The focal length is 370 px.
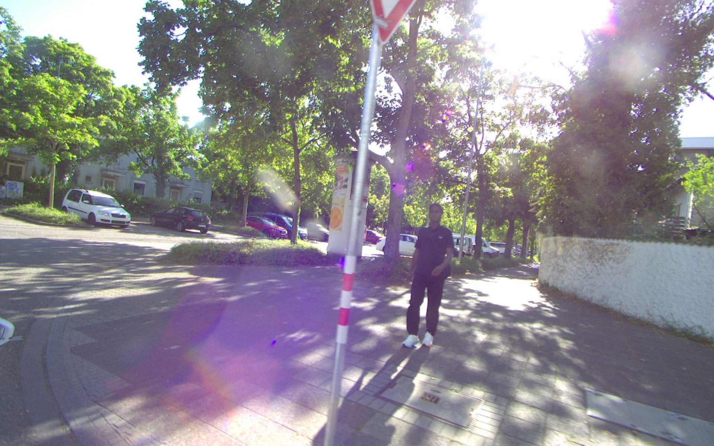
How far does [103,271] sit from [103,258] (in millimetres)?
1781

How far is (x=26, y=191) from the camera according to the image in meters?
22.6

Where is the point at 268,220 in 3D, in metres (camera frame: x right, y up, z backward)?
(-7.08, 0.93, -28.79)

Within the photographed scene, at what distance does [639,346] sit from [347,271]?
22.4 ft

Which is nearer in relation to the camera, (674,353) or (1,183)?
(674,353)

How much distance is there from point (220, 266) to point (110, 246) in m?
4.14

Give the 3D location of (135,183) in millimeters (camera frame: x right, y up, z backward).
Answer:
(-22772, 4867, -37531)

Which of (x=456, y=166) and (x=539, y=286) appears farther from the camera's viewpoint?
(x=456, y=166)

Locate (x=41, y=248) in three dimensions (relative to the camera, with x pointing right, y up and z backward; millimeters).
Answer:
(-7865, -367, -9094)

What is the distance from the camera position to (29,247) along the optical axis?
8.96m

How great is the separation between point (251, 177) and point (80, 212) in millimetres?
10187

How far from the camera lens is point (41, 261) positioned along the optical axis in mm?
7584

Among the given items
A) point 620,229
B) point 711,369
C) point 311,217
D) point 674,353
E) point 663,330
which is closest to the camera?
point 711,369

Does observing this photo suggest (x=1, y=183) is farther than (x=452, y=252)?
Yes

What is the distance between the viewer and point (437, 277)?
4402 millimetres

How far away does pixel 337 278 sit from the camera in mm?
9177

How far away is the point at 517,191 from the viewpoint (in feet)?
80.7

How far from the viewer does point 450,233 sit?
4.42 meters

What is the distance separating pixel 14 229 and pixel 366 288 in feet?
43.3

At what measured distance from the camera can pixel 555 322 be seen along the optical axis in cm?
651

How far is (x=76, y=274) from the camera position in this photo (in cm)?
695

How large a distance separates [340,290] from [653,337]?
559cm

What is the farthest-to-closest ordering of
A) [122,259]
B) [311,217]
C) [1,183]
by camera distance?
1. [311,217]
2. [1,183]
3. [122,259]
